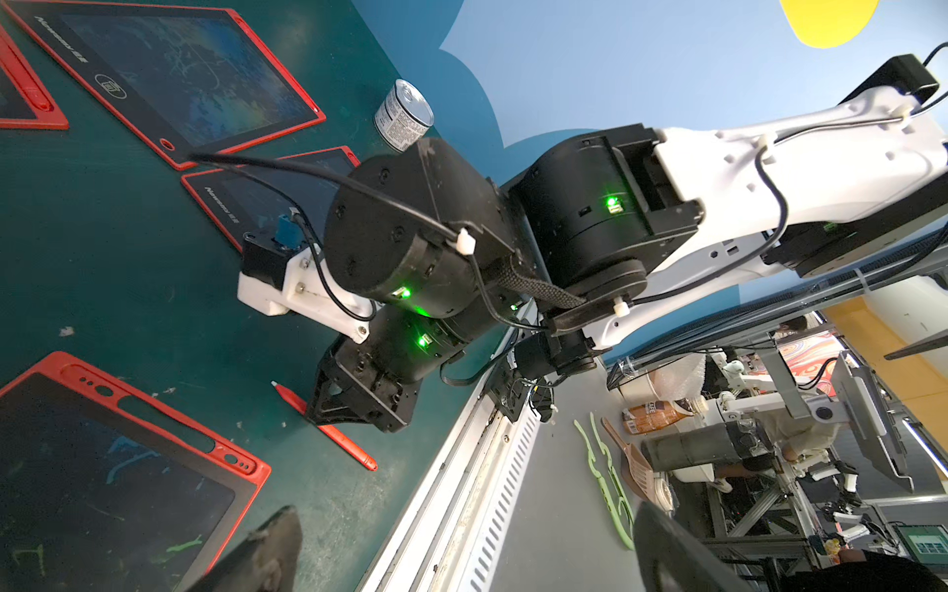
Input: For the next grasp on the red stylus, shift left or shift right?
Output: It's left for the red stylus.
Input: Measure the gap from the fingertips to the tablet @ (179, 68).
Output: 45.0 centimetres in a straight line.
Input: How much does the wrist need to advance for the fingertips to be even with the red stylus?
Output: Estimated 16.0 centimetres.
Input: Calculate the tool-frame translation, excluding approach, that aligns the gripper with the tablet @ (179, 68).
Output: Move 27.6 centimetres left and 14.7 centimetres up.
